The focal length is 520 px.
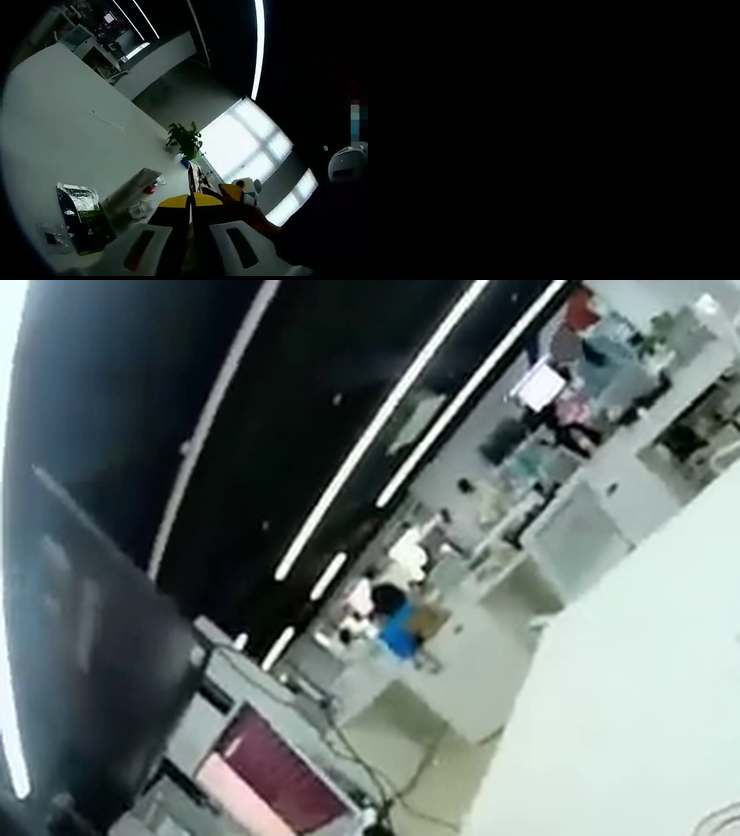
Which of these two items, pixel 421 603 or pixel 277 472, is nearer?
pixel 421 603

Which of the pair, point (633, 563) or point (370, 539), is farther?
point (370, 539)

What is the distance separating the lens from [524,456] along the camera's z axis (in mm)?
5312

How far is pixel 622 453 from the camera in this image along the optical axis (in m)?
2.381

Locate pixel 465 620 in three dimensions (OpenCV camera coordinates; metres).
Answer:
(0.528, 0.334, 2.819)

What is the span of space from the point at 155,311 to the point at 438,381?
3792 millimetres

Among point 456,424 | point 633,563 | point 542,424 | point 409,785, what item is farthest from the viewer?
point 456,424

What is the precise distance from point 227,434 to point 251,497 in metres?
0.989

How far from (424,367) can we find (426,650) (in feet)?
10.610

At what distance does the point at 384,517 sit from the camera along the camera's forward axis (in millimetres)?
5518

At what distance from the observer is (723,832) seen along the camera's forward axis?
0.130 m

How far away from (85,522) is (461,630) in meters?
2.463

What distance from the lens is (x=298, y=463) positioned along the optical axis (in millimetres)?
4774

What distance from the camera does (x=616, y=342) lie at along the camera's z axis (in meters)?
3.831

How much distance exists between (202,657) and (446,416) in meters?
5.410

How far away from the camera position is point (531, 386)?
5012 mm

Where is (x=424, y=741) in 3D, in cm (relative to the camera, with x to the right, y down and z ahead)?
(42.4, 138.0, 376.1)

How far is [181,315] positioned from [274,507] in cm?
270.0

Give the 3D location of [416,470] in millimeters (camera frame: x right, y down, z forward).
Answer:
(511, -978, 5693)

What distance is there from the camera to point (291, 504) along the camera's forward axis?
5201 millimetres

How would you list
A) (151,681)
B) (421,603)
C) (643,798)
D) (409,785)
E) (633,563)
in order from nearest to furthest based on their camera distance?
(643,798) → (151,681) → (633,563) → (421,603) → (409,785)

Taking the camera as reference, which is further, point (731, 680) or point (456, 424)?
point (456, 424)

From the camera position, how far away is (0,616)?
208.6 centimetres
